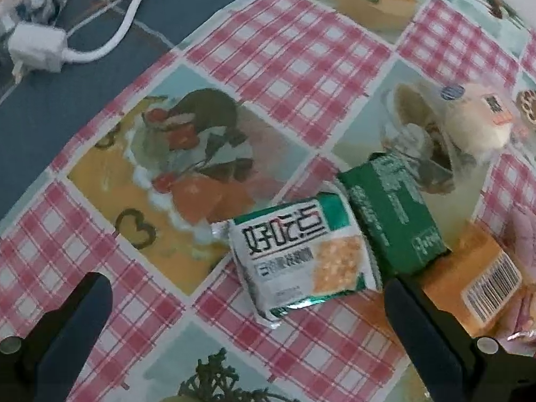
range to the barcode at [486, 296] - 133 mm
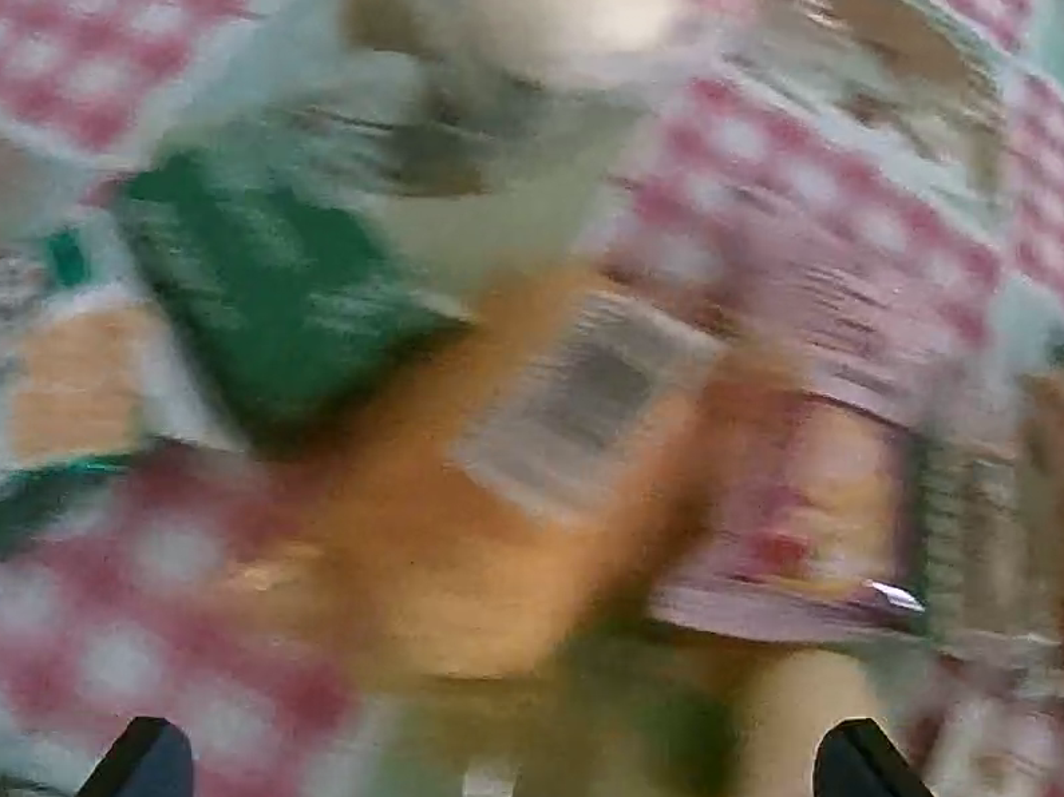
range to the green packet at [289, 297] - 153 mm
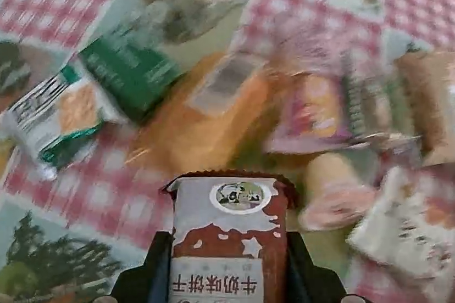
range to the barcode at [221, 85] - 188 mm
